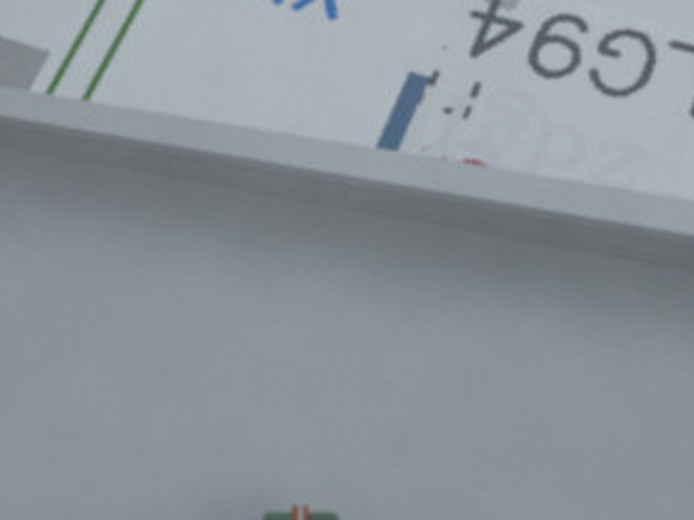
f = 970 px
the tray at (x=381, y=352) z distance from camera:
16.6 centimeters
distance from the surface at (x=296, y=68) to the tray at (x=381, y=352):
6.2 centimeters
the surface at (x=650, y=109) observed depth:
17.9 centimeters
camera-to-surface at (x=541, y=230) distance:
16.4 centimeters
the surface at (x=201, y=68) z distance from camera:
19.5 centimeters
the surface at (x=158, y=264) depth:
17.8 centimeters
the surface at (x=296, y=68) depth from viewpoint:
19.2 centimeters
